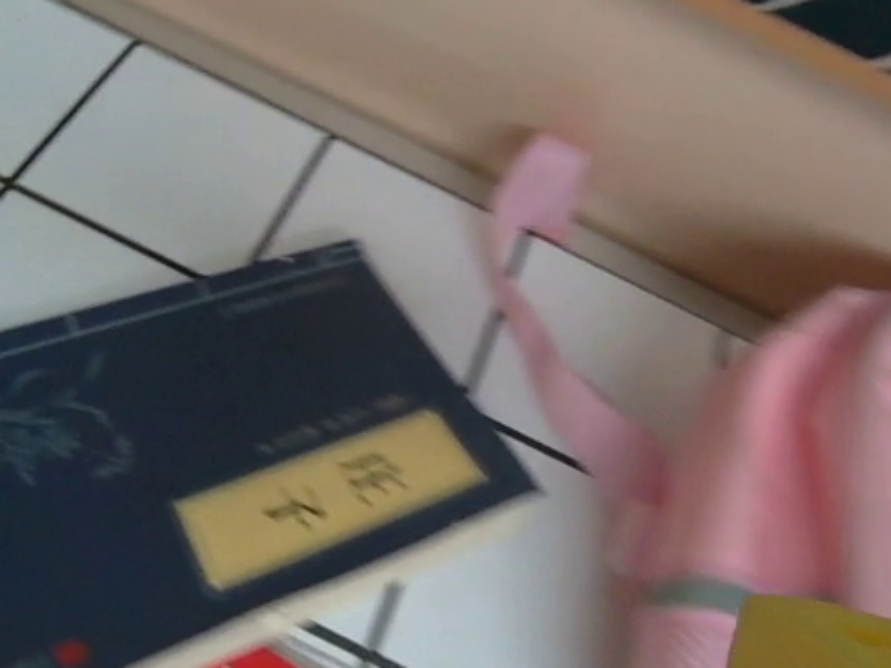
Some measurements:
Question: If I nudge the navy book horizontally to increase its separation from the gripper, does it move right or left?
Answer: left

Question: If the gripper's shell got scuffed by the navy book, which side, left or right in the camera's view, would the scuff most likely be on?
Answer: left

